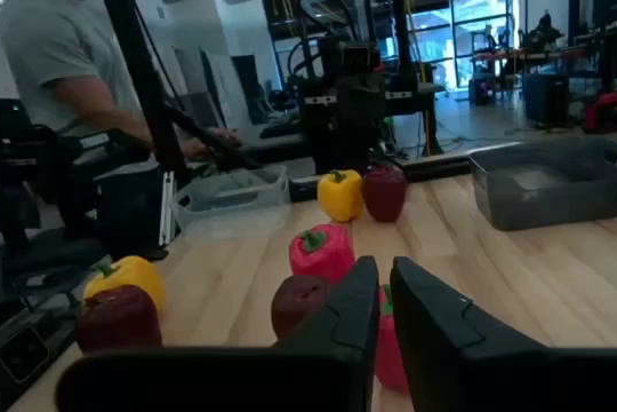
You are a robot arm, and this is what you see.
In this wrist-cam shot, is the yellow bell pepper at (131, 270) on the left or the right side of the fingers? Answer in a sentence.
It's left for the yellow bell pepper at (131, 270).
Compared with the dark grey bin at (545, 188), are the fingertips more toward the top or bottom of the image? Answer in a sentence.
The fingertips are nearer the bottom of the image than the dark grey bin at (545, 188).
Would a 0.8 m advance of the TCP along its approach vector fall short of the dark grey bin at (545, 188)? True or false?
false
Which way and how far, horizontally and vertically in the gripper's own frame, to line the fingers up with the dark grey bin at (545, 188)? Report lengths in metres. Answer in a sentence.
To line the gripper up with the dark grey bin at (545, 188) in its own frame, it should move 0.235 m to the right and 0.085 m down.
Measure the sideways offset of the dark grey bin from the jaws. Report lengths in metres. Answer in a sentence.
That's 0.235 m to the right.
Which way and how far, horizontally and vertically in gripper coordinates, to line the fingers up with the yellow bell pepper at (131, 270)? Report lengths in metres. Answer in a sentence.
In gripper coordinates, pointing the fingers straight at the yellow bell pepper at (131, 270) calls for a shift of 0.253 m to the left and 0.151 m down.
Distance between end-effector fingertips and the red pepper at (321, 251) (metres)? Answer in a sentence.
The fingertips are 0.279 m from the red pepper at (321, 251).
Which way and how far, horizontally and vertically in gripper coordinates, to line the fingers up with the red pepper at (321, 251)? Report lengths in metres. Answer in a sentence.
The in-plane displacement from the gripper axis to the red pepper at (321, 251) amounts to 0.042 m to the left and 0.120 m down.
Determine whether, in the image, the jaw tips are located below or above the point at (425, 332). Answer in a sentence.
The jaw tips appear above the point at (425, 332) in the image.
